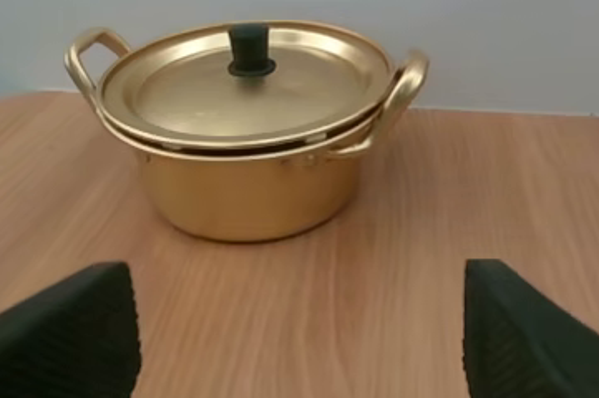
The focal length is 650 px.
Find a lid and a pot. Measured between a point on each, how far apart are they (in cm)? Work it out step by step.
Lid: pixel (228, 85), depth ≈ 36.0 cm
Pot: pixel (249, 121), depth ≈ 32.9 cm
Difference across the image ≈ 2.7 cm
Depth difference = 36.0 - 32.9 = 3.1 cm
Straight-line distance = √(difference across the image² + depth difference²) = √(2.7² + 3.1²) = 4.1 cm
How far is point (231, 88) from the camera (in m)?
0.356
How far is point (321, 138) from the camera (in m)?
0.323
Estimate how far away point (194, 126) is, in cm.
32.6
